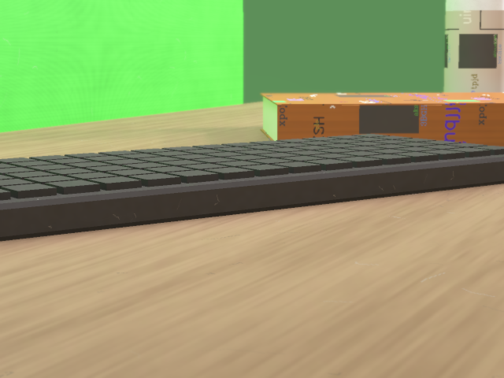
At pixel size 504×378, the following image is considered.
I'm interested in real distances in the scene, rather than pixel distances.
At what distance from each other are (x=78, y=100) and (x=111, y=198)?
683mm

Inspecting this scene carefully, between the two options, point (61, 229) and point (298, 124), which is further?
point (298, 124)

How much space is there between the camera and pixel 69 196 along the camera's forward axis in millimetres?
427

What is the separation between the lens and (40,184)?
439 millimetres

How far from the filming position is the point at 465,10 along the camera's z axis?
0.942 meters

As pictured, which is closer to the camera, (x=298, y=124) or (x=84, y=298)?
(x=84, y=298)

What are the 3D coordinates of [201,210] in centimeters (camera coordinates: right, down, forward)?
(-2.1, 0.9, 46.0)

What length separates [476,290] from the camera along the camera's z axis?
0.329 meters

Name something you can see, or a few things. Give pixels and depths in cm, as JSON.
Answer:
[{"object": "keyboard", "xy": [228, 180], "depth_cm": 47.5}]

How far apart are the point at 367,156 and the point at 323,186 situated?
0.179ft

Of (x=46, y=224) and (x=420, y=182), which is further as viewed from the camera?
(x=420, y=182)

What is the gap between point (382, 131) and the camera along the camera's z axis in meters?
0.766

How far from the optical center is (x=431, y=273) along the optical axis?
0.353 m

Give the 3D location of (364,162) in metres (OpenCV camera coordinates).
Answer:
(0.053, -0.012, 0.524)

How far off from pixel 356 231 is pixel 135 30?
2.615 ft

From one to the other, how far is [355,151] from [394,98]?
277 mm

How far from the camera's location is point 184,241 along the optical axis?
16.15 inches

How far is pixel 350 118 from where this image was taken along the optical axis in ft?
2.504
